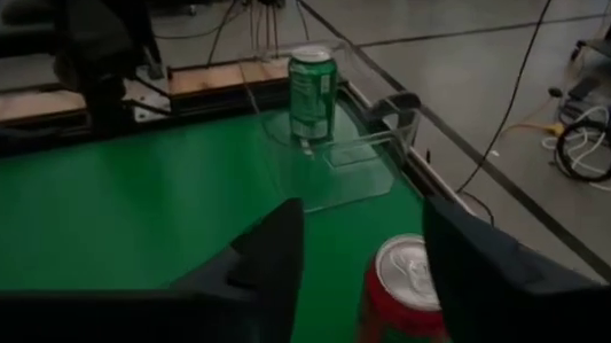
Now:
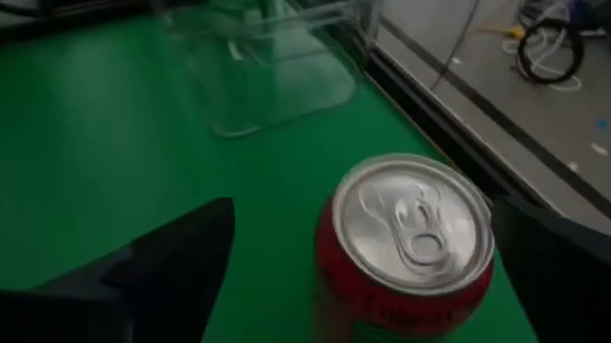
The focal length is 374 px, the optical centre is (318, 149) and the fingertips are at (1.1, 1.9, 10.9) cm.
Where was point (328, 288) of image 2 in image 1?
[370, 310]
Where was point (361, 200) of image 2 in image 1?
[391, 258]
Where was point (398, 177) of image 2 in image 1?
[412, 248]
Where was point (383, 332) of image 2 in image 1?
[399, 334]
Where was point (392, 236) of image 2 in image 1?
[407, 278]
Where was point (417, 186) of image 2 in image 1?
[423, 254]
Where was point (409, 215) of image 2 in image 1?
[417, 268]
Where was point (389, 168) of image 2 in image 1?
[408, 242]
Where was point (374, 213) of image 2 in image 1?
[398, 266]
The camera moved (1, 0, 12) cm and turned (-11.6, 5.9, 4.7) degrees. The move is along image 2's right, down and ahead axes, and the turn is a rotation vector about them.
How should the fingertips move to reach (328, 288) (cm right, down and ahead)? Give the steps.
Same point in image 1: (370, 310)
Lens distortion: small
Without the rotation = (370, 310) rotated by (11.6, -5.9, -4.7) degrees = (338, 222)
Parallax in y = 222 - 288 = -66 px
Pixels from centre = 222 - 149 = 73 px
Depth = (focal length * move down - pixels from centre * move ahead) / parallax = (374 * 0 - 73 * 12) / (-66) = (0 - 876) / (-66) = -876 / (-66) = 13.3 cm
Right of the camera = (x - centre x) * depth / focal length = (328 - 318) * 13.3 / 374 = 0.4 cm
Down from the camera = (y - centre y) * depth / focal length = (288 - 149) * 13.3 / 374 = 4.9 cm
From the fingertips = (right, down, depth) - fingertips = (0.4, 4.9, 13.3) - (1.1, 1.9, 10.9) = (-0.7, 3.0, 2.4) cm
Between the fingers? no
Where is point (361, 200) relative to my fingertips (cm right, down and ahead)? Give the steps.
Same point in image 1: (391, 258)
Lens distortion: small, but there's too little parallax to triangulate reliably
Depth ≈ 12.8 cm
Right of the camera = (x - centre x) * depth / focal length = (361 - 318) * 12.8 / 374 = 1.5 cm
Down from the camera = (y - centre y) * depth / focal length = (200 - 149) * 12.8 / 374 = 1.7 cm
From the fingertips = (right, down, depth) - fingertips = (1.5, 1.7, 12.8) - (1.1, 1.9, 10.9) = (0.4, -0.2, 1.9) cm
Between the fingers? no
